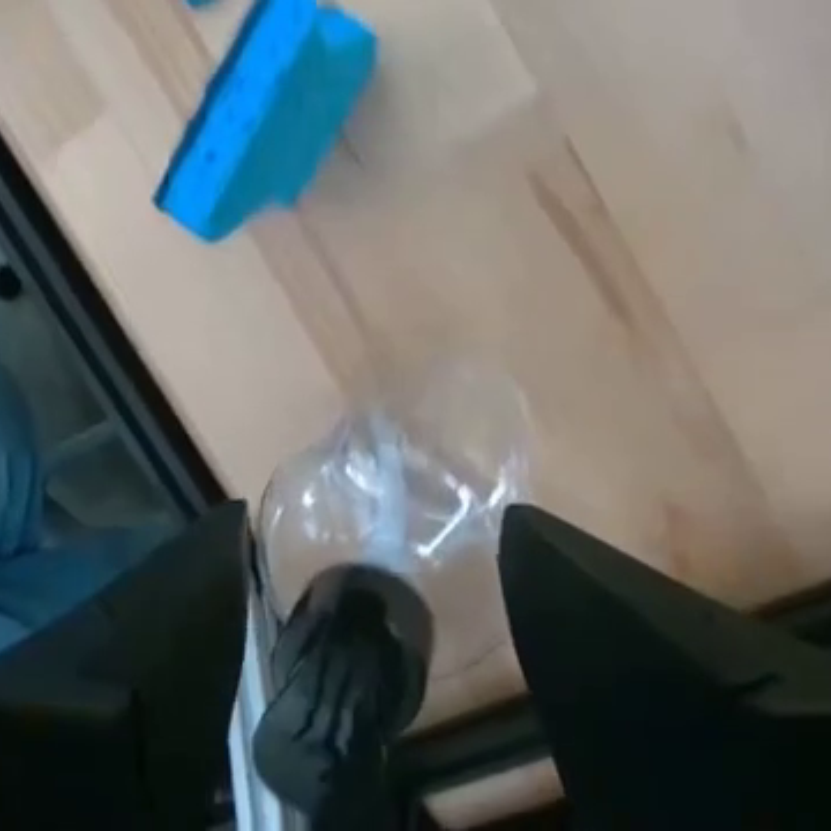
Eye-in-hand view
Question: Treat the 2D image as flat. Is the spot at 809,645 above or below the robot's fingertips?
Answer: Below

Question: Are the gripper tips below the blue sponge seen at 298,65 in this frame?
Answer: Yes

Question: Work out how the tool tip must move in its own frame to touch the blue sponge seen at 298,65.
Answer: Left 1.4 cm / up 7.2 cm / forward 10.5 cm

